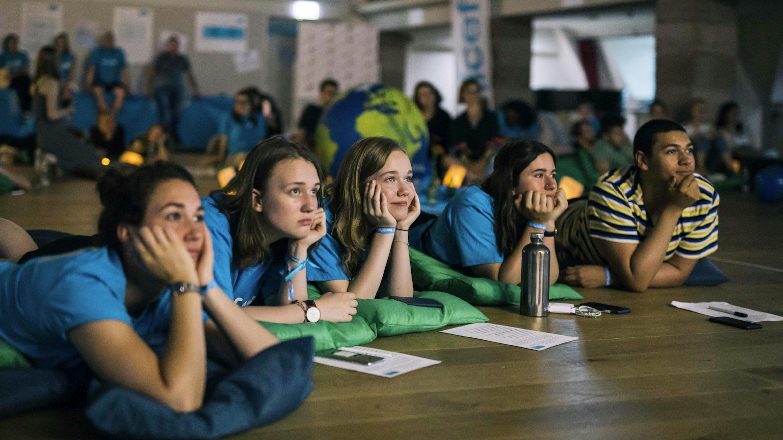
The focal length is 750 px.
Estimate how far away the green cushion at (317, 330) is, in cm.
250.0
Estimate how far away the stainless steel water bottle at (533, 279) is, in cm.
306.1
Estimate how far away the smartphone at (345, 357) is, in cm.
240.4
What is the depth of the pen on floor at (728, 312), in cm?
326.0
